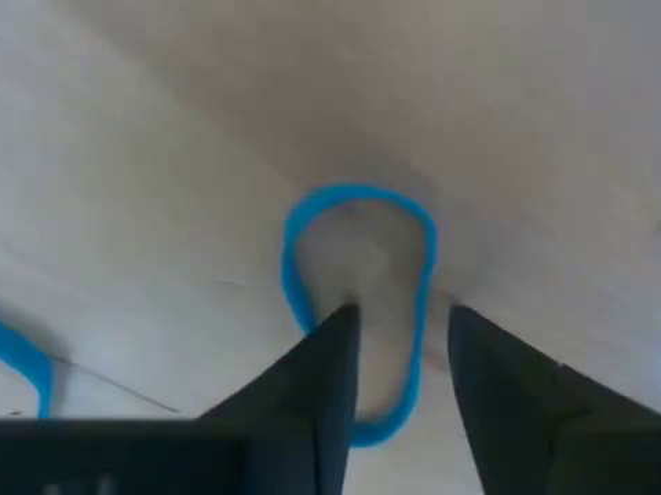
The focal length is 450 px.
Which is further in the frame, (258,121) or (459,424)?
(459,424)

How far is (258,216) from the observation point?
90 millimetres

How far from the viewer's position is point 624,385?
0.117m

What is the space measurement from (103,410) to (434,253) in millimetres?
87

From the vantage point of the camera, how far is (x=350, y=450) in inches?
4.86

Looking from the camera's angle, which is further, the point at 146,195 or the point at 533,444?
the point at 146,195

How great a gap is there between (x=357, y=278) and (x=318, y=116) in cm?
3.6

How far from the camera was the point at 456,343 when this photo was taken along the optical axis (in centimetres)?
9.3

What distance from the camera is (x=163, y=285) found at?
9.7 centimetres

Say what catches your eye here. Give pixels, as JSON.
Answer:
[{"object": "blue rubber band", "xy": [360, 296]}]

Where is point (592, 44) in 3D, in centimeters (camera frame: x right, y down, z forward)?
(4.8, -3.7, 7.8)

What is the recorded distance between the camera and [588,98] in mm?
82

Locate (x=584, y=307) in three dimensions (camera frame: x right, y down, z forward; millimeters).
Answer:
(62, 15, 105)

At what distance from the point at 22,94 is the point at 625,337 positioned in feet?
0.463

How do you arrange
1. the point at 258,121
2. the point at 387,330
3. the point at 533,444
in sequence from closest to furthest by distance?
the point at 533,444 → the point at 258,121 → the point at 387,330

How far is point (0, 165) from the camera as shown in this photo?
0.084 metres

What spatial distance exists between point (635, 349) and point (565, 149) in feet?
0.208

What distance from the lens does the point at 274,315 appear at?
0.101 m
